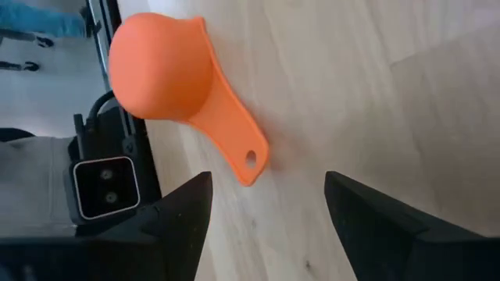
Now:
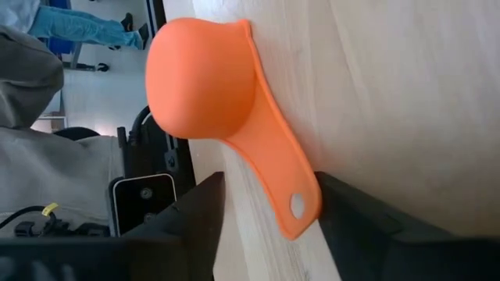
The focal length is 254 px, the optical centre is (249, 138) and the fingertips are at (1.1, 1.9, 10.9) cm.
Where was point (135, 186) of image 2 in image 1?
[95, 169]
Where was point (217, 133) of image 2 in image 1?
[180, 114]
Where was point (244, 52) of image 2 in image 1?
[201, 45]
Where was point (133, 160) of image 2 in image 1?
[91, 145]
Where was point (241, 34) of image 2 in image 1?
[197, 30]
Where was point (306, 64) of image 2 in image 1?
[250, 56]
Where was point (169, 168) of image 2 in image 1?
[128, 153]
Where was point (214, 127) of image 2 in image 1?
[178, 109]
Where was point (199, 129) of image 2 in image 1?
[164, 111]
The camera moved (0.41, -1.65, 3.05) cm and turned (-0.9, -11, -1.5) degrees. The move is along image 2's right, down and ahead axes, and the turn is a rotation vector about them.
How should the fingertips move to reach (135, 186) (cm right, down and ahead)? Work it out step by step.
Same point in image 1: (95, 169)
Lens distortion: small
Without the rotation = (95, 169) rotated by (0.9, 11, 1.5) degrees = (155, 159)
Shift in y = 159 - 186 = -27 px
Pixels from centre = 159 - 138 = 21 px
Depth = (focal length × move down - pixels from centre × move ahead) / shift = (254 × (-1.65) - 21 × 3.05) / (-27) = (-419.1 - 64.05) / (-27) = -483.15 / (-27) = 17.9 cm
Right of the camera = (x - centre x) × depth / focal length = (135 - 249) × 17.9 / 254 = -8.0 cm
Down from the camera = (y - centre y) × depth / focal length = (186 - 138) × 17.9 / 254 = 3.4 cm
From the fingertips = (right, down, depth) - fingertips = (-8.0, 3.4, 17.9) - (1.1, 1.9, 10.9) = (-9.1, 1.5, 7.0) cm
Between the fingers? no
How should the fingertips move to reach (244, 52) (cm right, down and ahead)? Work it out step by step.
Same point in image 1: (201, 45)
Lens distortion: small
Without the rotation = (201, 45) rotated by (0.9, 11, 1.5) degrees = (253, 41)
Shift in y = 41 - 52 = -11 px
Pixels from centre = 41 - 138 = -97 px
Depth = (focal length × move down - pixels from centre × move ahead) / shift = (254 × (-1.65) - (-97) × 3.05) / (-11) = (-419.1 - (-295.85)) / (-11) = -123.25 / (-11) = 11.2 cm
Right of the camera = (x - centre x) × depth / focal length = (244 - 249) × 11.2 / 254 = -0.2 cm
Down from the camera = (y - centre y) × depth / focal length = (52 - 138) × 11.2 / 254 = -3.8 cm
From the fingertips = (right, down, depth) - fingertips = (-0.2, -3.8, 11.2) - (1.1, 1.9, 10.9) = (-1.3, -5.7, 0.3) cm
Between the fingers? no
